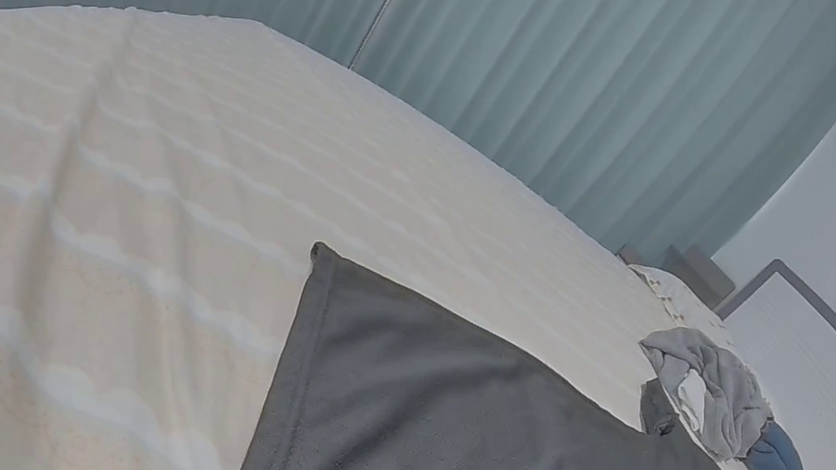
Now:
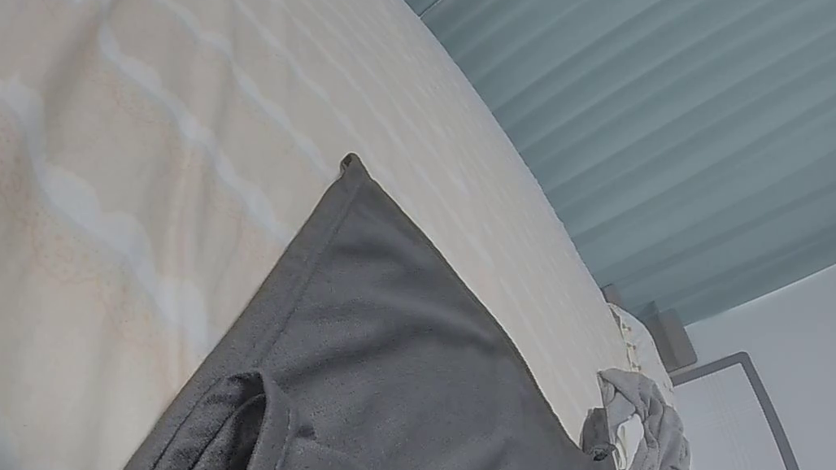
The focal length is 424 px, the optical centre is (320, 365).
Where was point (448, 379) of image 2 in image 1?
[476, 424]
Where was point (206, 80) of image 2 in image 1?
[161, 228]
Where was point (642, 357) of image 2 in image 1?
[681, 306]
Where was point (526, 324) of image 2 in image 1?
[547, 330]
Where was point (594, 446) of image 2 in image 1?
[657, 422]
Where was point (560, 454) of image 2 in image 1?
[622, 447]
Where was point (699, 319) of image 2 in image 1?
[722, 244]
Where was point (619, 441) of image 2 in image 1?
[683, 403]
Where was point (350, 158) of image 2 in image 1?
[317, 247]
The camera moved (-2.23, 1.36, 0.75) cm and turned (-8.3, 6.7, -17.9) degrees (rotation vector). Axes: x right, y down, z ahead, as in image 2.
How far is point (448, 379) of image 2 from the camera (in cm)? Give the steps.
Match in image 1: (476, 424)
Lens distortion: small
Without the rotation = (476, 424) rotated by (8.3, -6.7, 17.9) degrees = (406, 398)
Disparity in x = 406 − 448 = -42 px
Pixels from centre = 406 − 320 = 86 px
Depth = (focal length × move right − pixels from centre × move ahead) ÷ disparity = (424 × (-2.23) − 86 × 0.75) ÷ (-42) = (-945.52 − 64.5) ÷ (-42) = -1010.02 ÷ (-42) = 24.0 cm
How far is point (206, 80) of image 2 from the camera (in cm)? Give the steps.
Match in image 1: (161, 228)
Lens distortion: too large to triangulate
Depth ≈ 19.7 cm
